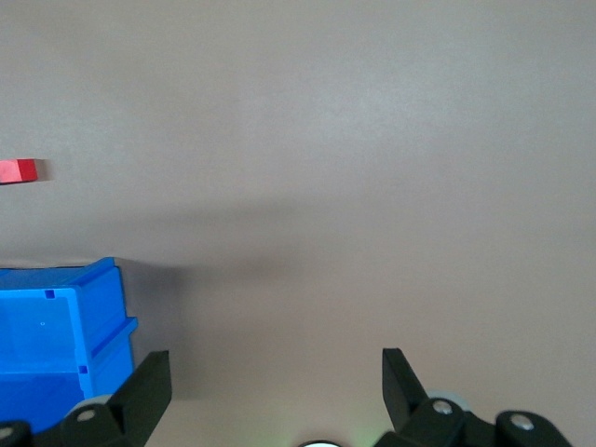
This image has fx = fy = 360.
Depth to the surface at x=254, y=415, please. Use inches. 27.2 in
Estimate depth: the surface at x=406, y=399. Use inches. 4.5 in
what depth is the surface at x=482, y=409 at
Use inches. 26.2 in
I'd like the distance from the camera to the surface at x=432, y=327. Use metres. 0.636 m
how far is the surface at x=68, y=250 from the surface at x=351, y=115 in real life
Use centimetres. 54.4 cm
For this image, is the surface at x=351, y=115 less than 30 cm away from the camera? no
